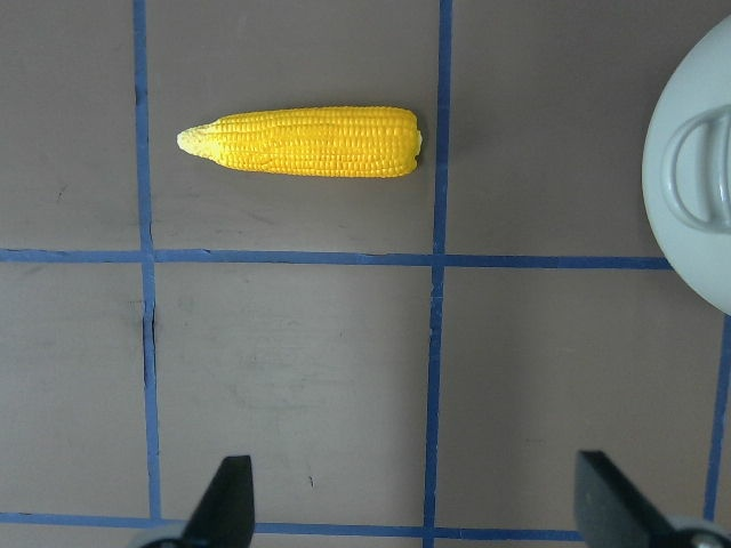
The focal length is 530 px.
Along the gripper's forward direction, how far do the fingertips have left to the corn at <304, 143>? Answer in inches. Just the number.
9.1

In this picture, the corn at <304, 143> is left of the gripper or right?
left

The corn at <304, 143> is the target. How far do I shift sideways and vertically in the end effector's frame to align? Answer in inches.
2.3 to the left, then 5.1 up

